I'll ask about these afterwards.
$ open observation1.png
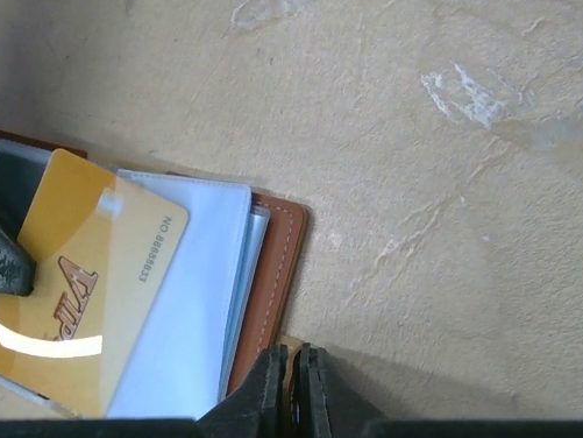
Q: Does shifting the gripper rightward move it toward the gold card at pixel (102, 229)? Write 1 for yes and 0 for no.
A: 0
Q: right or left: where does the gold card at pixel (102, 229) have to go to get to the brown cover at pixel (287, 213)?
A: right
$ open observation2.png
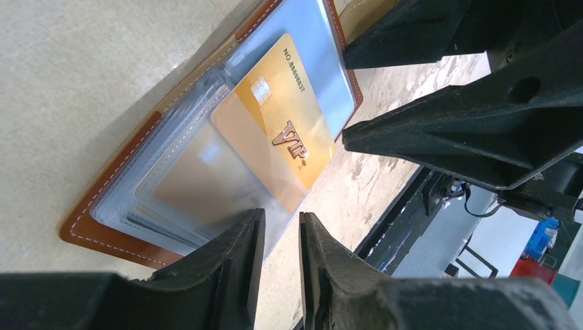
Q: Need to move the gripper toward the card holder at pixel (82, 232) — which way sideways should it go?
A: left
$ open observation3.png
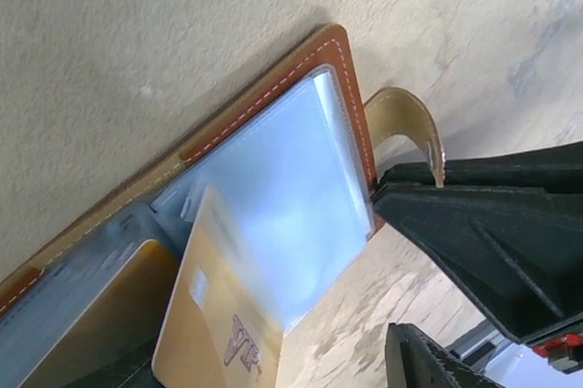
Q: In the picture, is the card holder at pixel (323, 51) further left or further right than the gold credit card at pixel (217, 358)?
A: right
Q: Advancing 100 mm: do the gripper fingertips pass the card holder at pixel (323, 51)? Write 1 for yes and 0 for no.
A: 1
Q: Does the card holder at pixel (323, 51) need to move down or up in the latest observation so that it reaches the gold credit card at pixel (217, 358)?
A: down
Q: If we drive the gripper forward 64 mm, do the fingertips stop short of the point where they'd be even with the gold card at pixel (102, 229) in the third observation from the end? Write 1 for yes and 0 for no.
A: 0
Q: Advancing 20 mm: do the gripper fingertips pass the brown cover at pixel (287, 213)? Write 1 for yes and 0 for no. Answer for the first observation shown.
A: 0
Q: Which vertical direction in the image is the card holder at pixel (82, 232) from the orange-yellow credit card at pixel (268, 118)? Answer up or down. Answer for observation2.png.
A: down
